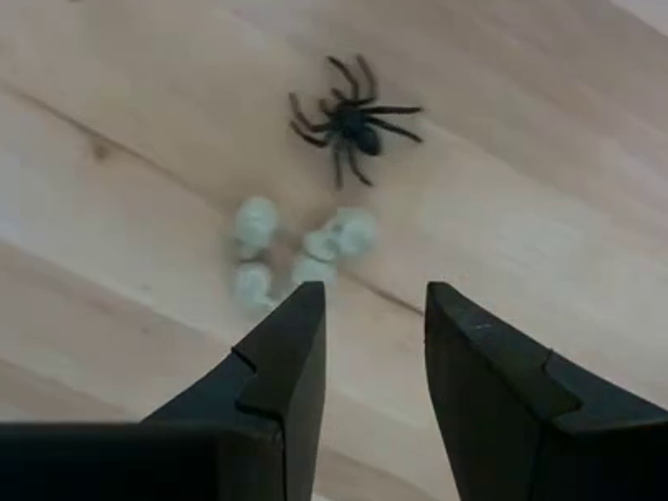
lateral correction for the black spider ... 0.6 cm to the left.
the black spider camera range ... 13.4 cm.
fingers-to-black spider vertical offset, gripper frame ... 3.2 cm up.
